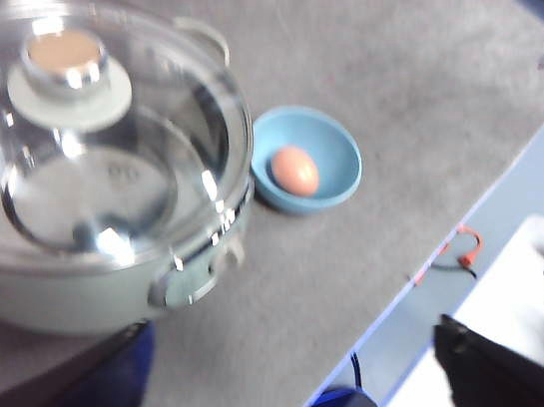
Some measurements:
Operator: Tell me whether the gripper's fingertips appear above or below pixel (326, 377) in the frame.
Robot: In the frame, the gripper's fingertips are above pixel (326, 377).
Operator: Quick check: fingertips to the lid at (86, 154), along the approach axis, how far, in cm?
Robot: Approx. 26.3 cm.
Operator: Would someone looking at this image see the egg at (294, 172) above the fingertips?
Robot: Yes.
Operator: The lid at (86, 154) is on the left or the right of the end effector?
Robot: Left, that's it.
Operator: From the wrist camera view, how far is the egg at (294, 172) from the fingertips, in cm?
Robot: About 33.7 cm straight-line.
